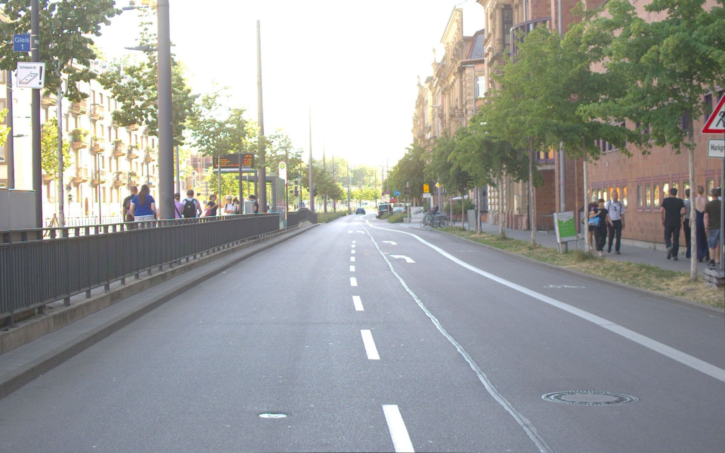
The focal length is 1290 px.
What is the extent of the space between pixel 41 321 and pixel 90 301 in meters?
2.90

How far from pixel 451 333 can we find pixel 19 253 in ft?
17.7

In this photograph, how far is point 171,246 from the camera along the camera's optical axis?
79.5 ft

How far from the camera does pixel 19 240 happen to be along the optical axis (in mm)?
13019

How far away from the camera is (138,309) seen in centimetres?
1786

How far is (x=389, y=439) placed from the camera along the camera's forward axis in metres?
8.69

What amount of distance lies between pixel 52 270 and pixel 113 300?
3133 mm

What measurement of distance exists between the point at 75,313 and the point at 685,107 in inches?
491

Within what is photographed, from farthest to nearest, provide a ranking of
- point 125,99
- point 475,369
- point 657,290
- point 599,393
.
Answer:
point 125,99
point 657,290
point 475,369
point 599,393

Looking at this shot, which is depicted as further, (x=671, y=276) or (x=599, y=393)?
(x=671, y=276)

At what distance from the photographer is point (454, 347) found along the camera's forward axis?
14345mm

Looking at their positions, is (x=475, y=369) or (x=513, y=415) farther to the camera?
(x=475, y=369)

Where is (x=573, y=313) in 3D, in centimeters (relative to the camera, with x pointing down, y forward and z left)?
(132, 1869, -309)

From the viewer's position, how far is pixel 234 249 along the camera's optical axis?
36664 millimetres

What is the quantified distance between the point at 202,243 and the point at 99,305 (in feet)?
42.0

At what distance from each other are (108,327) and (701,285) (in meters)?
11.8

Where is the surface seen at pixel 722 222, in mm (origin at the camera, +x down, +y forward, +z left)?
(11, 27812, -7786)

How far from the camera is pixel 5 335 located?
1231cm

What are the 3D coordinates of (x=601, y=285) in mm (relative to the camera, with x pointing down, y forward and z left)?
(1249, 25748, -4802)

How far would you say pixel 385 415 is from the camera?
9.65m

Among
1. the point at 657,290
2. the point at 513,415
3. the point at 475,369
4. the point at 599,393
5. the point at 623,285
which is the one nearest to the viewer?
the point at 513,415

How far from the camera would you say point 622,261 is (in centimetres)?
3193

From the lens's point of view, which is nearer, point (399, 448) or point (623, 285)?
point (399, 448)
